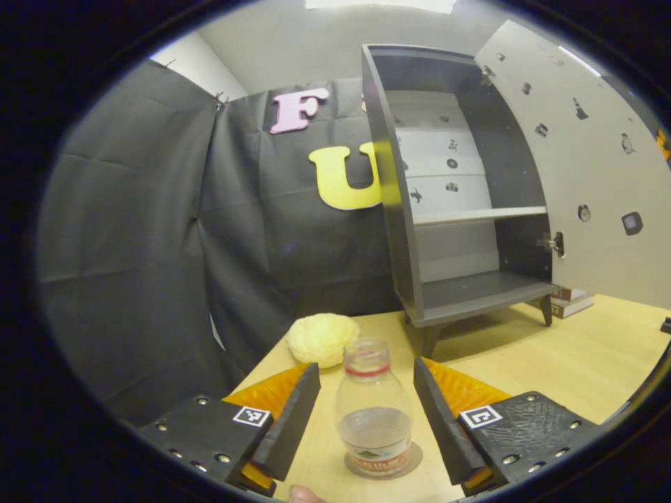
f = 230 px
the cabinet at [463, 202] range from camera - 65 cm
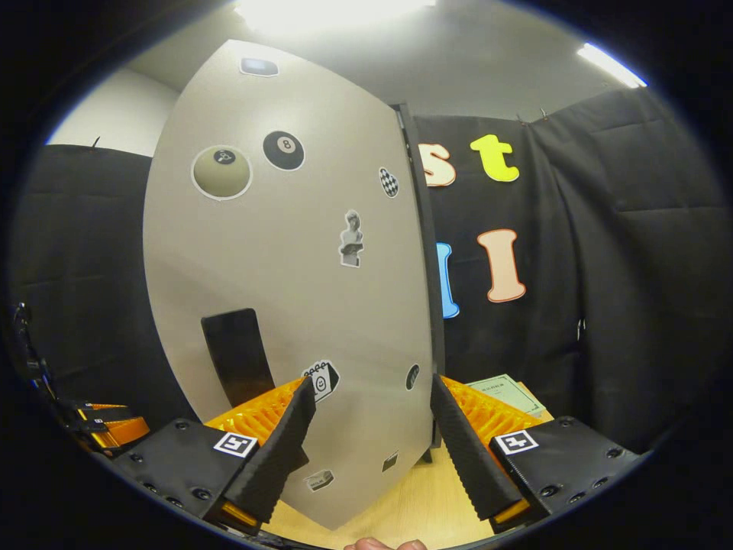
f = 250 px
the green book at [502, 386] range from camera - 61 cm
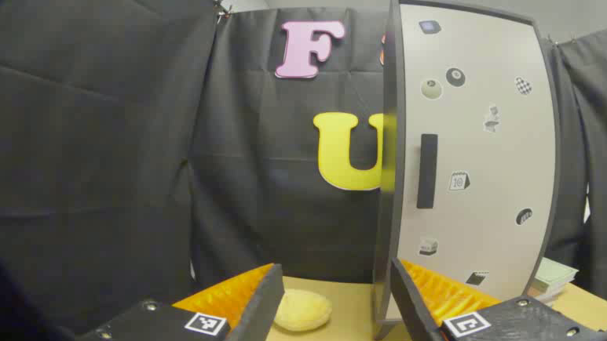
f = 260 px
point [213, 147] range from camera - 105 cm
